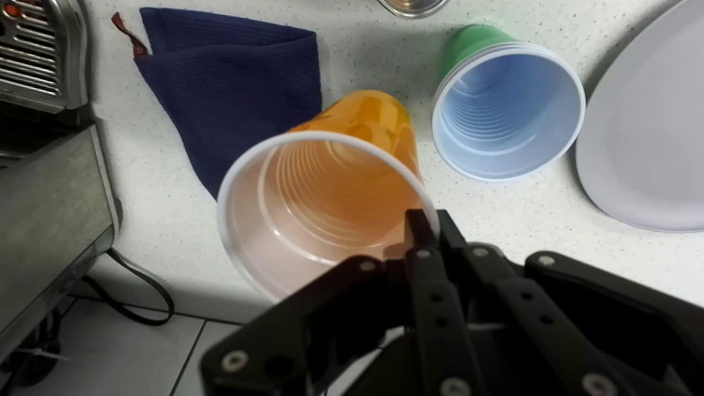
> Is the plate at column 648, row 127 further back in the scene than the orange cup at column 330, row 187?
yes
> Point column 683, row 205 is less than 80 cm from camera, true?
yes
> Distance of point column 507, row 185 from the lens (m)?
0.430 m
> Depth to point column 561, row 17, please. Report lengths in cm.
32.9 cm
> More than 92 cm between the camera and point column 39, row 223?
no
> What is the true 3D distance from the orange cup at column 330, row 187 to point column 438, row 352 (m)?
0.169 m
